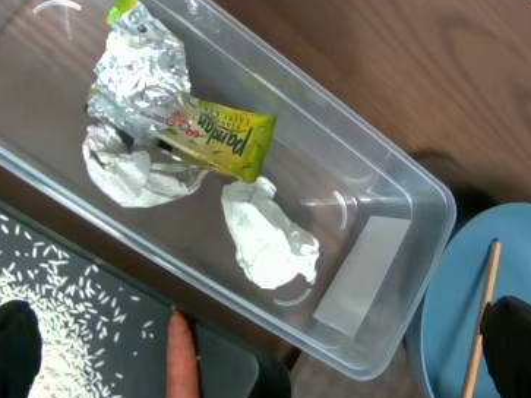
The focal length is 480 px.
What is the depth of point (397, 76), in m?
0.422
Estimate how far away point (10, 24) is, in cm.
32.1
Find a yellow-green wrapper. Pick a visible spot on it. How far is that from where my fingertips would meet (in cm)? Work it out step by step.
Where the fingertips would meet: pixel (252, 324), depth ~ 9.5 cm
Yellow-green wrapper: pixel (220, 133), depth ~ 32.2 cm
Ahead = object depth - fingertip depth = 32.2 - 9.5 = 22.7 cm
Right of the fingertips ~ -2.4 cm
Down from the fingertips ~ -4.9 cm
Total distance = sqrt(ahead**2 + right**2 + down**2) = sqrt(22.7**2 + (-2.4)**2 + (-4.9)**2) = 23.3 cm
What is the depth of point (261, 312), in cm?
28.2
